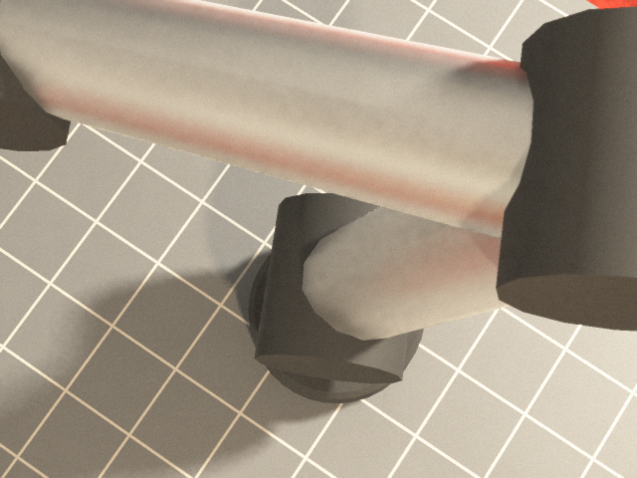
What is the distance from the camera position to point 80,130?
863 mm

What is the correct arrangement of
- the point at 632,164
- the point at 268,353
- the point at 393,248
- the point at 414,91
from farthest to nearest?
the point at 268,353
the point at 393,248
the point at 414,91
the point at 632,164

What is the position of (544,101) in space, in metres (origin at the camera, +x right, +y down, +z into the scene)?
(0.085, -0.052, 0.432)

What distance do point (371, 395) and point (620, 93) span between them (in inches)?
17.19

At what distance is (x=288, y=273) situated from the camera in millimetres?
706

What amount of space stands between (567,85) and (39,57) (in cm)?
26.2

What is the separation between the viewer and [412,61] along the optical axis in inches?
18.52

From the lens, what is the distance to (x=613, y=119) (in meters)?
0.411

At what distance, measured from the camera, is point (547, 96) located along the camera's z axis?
16.97 inches

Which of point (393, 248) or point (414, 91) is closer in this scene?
point (414, 91)

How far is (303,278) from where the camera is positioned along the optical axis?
0.697 m

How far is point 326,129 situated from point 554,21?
10.1 cm

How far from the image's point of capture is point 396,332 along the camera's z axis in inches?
25.54

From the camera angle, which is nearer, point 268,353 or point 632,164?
point 632,164

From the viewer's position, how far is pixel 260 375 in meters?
0.819

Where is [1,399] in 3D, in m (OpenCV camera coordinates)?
(-0.223, 0.113, 0.814)

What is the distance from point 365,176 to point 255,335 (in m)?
0.336

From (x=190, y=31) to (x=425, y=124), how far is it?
127mm

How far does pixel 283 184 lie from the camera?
0.854 meters

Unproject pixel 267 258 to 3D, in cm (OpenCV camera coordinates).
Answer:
(-3.6, 1.4, 80.8)

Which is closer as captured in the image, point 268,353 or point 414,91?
point 414,91

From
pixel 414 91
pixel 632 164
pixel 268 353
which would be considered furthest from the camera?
pixel 268 353

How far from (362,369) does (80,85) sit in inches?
10.22
